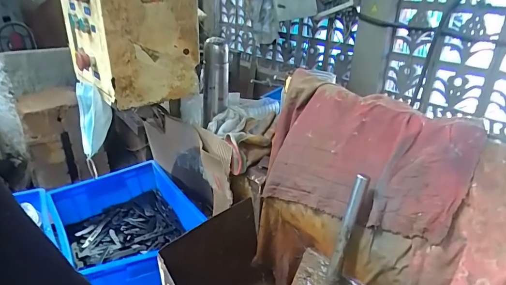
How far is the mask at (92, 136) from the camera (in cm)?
78.0
